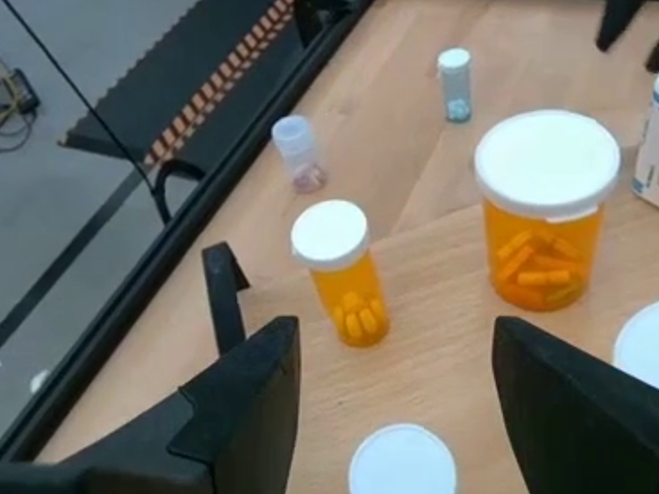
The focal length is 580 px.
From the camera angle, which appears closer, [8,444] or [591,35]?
[8,444]

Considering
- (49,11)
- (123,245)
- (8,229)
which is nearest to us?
(123,245)

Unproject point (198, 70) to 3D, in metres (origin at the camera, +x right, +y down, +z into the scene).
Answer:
(-0.522, -0.703, 2.323)

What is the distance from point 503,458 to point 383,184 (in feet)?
1.068

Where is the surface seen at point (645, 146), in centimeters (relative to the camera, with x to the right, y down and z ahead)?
(12.9, -4.1, 23.3)

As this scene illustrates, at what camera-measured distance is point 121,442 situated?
0.063 meters

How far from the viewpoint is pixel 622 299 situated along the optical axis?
0.220 m

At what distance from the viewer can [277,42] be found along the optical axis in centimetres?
229.5

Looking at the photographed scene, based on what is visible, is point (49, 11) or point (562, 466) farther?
point (49, 11)

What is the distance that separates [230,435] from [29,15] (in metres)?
3.644

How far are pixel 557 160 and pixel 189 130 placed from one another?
2018mm

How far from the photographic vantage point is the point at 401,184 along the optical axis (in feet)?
1.604

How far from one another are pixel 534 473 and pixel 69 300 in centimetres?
181.9

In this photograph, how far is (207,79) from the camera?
2.258 metres

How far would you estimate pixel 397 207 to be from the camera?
473 mm

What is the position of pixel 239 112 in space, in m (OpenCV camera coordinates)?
(-0.312, -0.470, 2.031)

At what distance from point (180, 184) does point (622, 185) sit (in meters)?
1.657

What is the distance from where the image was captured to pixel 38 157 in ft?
7.384

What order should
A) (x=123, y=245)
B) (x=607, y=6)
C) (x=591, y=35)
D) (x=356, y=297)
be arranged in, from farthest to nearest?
1. (x=123, y=245)
2. (x=591, y=35)
3. (x=607, y=6)
4. (x=356, y=297)

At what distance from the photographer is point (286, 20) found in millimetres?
2399

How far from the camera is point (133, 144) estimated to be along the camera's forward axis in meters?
2.107

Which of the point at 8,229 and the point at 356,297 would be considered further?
the point at 8,229

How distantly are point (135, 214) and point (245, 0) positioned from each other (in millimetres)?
1244
